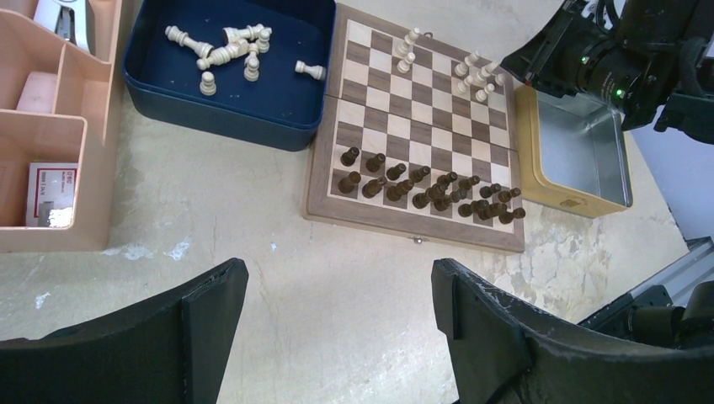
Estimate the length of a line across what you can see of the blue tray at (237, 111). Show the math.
Actual size ≈ 17.4 cm
Edges: (126, 52), (296, 73)
Apparent size = sqrt((296 - 126)^2 + (73 - 52)^2) = 171 px
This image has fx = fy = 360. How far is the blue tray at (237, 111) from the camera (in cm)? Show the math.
Depth = focal length * actual size / apparent size = 360 * 17.4 / 171 = 36.6 cm
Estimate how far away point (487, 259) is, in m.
0.471
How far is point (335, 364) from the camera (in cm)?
36.5
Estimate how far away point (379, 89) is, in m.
0.448
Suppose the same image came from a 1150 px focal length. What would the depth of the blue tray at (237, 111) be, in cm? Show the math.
Depth = focal length * actual size / apparent size = 1150 * 17.4 / 171 = 117.0 cm
